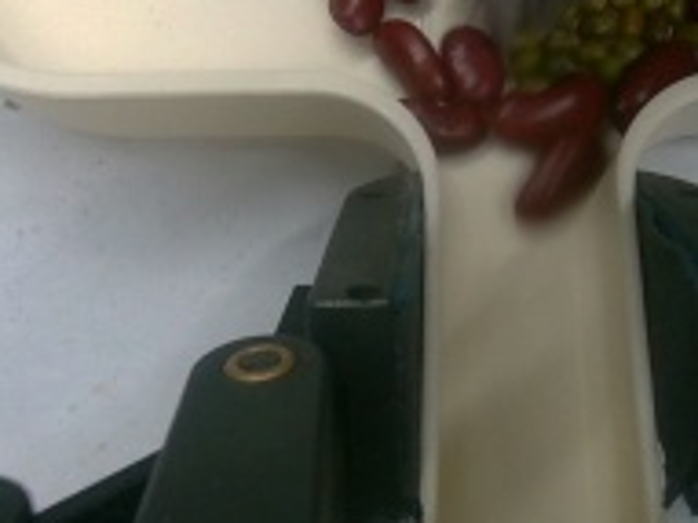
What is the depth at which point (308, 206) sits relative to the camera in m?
0.120

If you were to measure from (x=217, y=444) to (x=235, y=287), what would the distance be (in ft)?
0.190

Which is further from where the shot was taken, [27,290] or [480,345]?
[27,290]

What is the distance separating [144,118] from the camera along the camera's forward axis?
0.348 ft

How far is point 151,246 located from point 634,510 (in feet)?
0.253

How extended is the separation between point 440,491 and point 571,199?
42mm

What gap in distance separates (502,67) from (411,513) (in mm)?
61

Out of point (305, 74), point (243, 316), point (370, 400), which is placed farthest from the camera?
point (243, 316)

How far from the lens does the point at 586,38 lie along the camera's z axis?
106mm

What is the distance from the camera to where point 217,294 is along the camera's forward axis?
4.71 inches

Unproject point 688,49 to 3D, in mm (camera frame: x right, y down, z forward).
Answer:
(46, -29, 104)

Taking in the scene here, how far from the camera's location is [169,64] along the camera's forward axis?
122 millimetres

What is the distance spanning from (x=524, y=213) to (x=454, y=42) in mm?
25

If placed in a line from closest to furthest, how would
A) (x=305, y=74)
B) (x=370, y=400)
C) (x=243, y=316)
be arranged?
(x=370, y=400)
(x=305, y=74)
(x=243, y=316)

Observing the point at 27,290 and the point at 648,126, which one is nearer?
the point at 648,126

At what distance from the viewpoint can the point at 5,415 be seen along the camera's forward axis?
12.0 cm

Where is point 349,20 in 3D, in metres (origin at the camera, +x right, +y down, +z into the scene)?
(0.001, -0.034, 0.114)

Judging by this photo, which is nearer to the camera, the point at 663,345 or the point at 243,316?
the point at 663,345

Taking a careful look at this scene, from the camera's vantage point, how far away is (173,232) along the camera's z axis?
0.123 meters

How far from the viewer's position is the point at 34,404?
0.119 meters

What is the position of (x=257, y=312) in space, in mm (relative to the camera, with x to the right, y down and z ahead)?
(-13, 7, 118)

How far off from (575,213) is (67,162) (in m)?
0.076

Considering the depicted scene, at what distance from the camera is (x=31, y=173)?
0.128 metres
